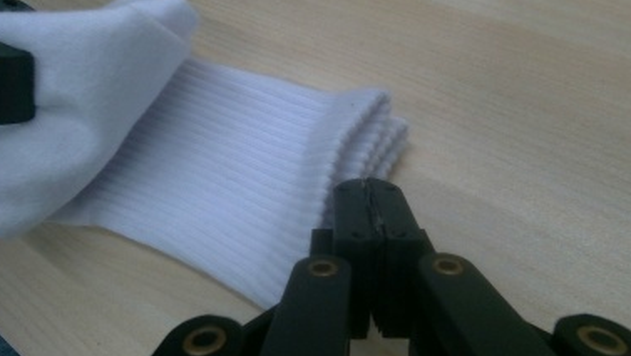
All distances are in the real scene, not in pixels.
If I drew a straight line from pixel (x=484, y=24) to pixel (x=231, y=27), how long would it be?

10.2 centimeters

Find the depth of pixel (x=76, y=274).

14.3 centimeters

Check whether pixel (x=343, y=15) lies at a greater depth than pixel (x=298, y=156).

yes

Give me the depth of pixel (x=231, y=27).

15.8 centimeters

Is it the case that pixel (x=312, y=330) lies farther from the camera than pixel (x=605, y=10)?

no

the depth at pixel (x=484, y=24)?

13.0 centimeters

